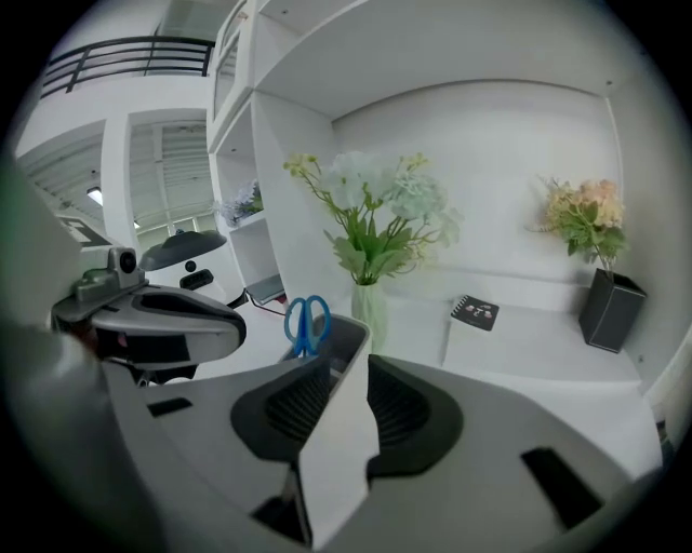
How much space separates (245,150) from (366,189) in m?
0.51

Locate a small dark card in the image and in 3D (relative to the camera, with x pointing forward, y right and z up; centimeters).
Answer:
(474, 312), at (27.0, 24.6, -7.2)

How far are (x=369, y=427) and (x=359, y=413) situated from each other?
0.02 metres

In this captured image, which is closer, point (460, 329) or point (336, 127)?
point (460, 329)

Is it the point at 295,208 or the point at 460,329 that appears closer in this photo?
the point at 460,329

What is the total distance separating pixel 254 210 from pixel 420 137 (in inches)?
16.52

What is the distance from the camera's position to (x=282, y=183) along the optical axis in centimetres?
27.5

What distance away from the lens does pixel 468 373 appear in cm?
17.9

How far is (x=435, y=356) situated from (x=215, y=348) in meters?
0.28

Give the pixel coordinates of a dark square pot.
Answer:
[610, 309]

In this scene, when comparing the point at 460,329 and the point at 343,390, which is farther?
the point at 460,329

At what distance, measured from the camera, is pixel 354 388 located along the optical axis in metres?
0.17

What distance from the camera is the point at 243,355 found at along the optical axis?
0.28 m

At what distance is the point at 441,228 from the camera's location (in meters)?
0.15

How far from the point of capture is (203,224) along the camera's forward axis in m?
3.89

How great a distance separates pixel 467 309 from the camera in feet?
0.93

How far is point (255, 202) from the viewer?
352mm

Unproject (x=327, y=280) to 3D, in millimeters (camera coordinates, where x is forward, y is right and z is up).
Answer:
(408, -53, -11)

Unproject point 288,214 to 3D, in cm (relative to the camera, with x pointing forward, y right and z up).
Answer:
(29.7, -11.7, 12.0)
